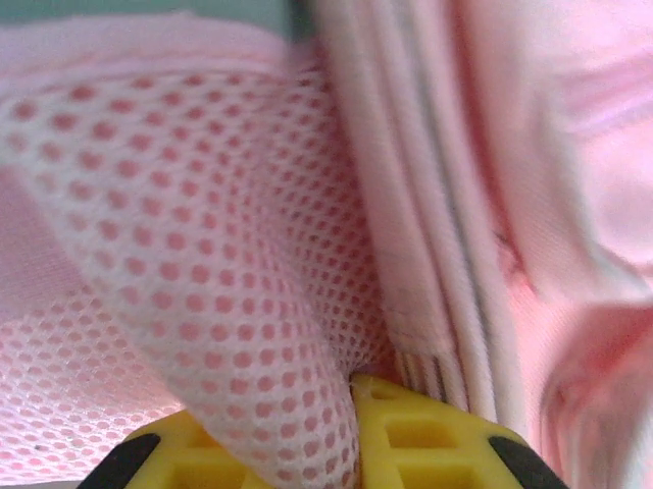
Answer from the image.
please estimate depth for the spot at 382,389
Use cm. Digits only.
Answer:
8.2
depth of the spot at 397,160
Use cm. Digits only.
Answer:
7.0
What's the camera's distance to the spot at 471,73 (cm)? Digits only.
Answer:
7.8
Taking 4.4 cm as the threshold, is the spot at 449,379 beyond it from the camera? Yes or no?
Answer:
yes
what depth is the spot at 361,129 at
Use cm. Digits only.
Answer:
7.1
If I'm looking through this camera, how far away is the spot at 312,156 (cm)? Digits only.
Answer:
7.6
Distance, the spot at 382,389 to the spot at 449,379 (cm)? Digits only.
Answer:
1.4
